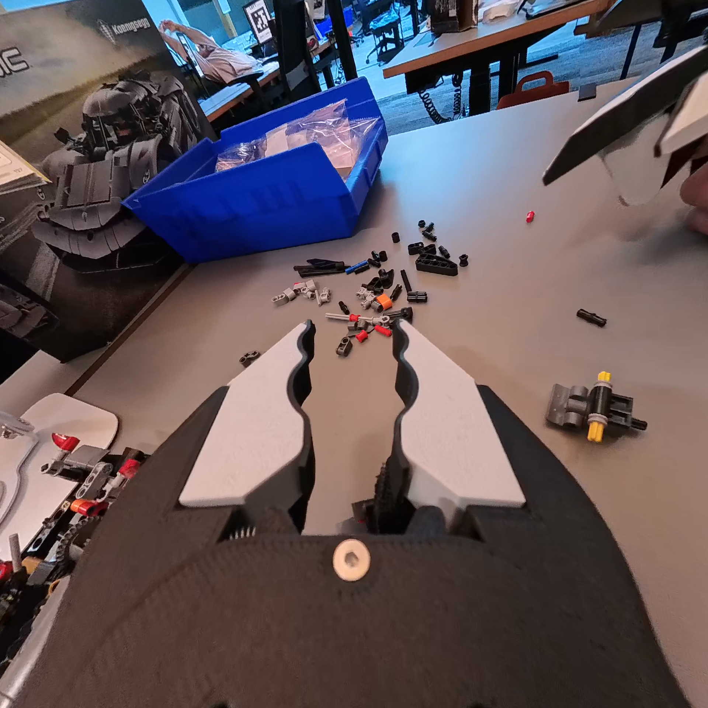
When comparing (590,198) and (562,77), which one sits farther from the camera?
(562,77)

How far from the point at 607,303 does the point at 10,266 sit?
515 mm

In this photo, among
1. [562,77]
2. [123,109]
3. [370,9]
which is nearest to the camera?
[123,109]

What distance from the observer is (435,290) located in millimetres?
252

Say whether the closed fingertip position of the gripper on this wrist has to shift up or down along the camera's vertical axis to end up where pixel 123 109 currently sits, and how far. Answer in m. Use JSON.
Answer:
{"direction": "up", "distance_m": 0.292}

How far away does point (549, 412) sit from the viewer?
159 mm

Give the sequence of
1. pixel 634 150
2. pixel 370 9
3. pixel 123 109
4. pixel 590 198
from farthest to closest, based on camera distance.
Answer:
1. pixel 370 9
2. pixel 123 109
3. pixel 590 198
4. pixel 634 150

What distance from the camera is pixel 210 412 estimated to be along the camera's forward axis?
83mm

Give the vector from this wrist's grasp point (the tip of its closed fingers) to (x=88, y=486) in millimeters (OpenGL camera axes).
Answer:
(-171, -101, -39)

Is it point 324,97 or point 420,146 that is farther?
point 420,146

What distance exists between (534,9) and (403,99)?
2518mm

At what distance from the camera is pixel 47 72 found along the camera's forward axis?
0.31 m

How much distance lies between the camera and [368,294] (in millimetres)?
265

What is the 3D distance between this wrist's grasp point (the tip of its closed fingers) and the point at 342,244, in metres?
0.22

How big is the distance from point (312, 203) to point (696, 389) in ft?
1.07

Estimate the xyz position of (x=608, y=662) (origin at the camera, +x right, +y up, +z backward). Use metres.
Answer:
(0.034, -0.041, -0.039)

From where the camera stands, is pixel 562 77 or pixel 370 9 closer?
pixel 562 77

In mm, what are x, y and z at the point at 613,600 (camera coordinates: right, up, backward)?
(42, -40, -48)

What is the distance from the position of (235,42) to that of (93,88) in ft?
19.04

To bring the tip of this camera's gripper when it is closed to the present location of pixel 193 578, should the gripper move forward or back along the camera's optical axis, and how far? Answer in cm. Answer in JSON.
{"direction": "back", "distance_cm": 10.5}

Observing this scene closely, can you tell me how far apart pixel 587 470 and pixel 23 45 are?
588 mm

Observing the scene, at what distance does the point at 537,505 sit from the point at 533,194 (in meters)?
0.33

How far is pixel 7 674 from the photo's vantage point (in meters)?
0.12

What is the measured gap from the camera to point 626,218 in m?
0.23

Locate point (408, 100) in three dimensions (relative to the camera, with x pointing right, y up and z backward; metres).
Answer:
(0.552, 2.579, -3.017)

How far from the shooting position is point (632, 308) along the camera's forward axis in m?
0.19

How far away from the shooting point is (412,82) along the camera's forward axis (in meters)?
1.36
